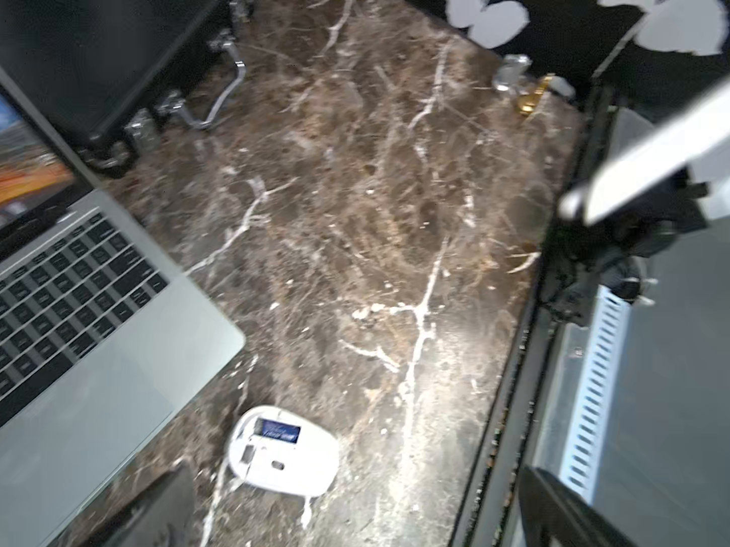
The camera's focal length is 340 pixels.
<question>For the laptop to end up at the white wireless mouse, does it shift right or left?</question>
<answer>right</answer>
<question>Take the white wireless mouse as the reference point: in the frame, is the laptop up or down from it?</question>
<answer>up</answer>
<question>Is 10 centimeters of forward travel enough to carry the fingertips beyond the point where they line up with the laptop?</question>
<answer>no</answer>
